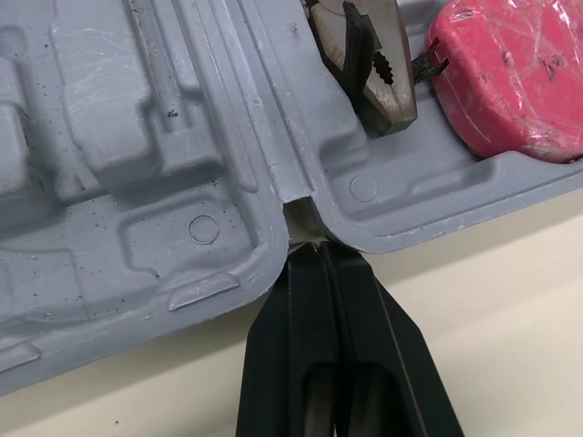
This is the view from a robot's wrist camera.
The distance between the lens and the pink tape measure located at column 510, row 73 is 9.7 cm.
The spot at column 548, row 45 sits 10.0 cm from the camera.
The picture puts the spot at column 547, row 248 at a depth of 11.4 cm.
